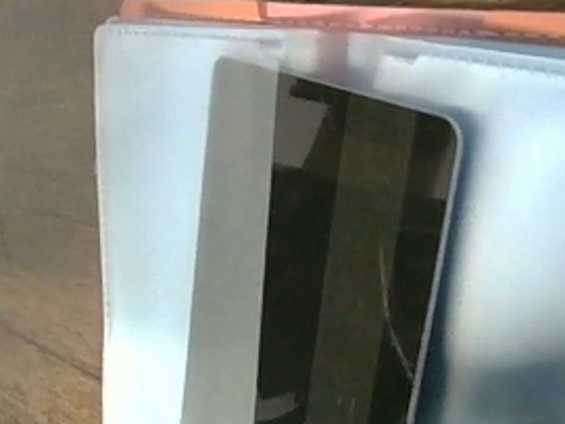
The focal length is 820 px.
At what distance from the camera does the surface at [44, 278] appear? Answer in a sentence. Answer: Measured from the camera, the surface at [44, 278] is 24.5 centimetres away.
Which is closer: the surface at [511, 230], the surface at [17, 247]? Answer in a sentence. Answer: Comparing the surface at [511, 230] and the surface at [17, 247], the smaller distance from the camera belongs to the surface at [511, 230].
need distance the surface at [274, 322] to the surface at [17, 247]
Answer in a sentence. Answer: The surface at [274, 322] and the surface at [17, 247] are 16.3 centimetres apart.
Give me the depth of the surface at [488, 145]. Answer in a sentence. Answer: Along the camera's viewing axis, the surface at [488, 145] is 8.9 centimetres out.
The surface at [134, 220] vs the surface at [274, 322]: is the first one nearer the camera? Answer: No
